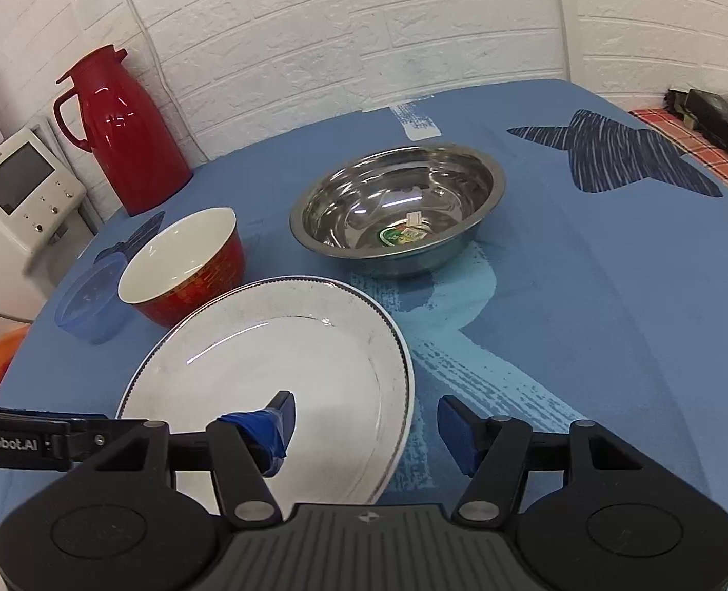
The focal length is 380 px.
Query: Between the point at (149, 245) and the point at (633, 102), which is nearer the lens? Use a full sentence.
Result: Of the point at (633, 102) and the point at (149, 245), nearest the camera position is the point at (149, 245).
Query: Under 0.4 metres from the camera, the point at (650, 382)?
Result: Yes
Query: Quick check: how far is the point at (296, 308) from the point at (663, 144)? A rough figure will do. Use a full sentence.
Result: The point at (663, 144) lies at a distance from the point at (296, 308) of about 0.41 metres.
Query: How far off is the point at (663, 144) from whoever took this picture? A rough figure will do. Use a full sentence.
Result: Measured from the camera, the point at (663, 144) is 0.30 metres away.
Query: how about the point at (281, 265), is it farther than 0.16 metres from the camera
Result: Yes
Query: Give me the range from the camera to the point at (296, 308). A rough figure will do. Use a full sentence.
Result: In this image, the depth of the point at (296, 308) is roughly 0.23 metres.
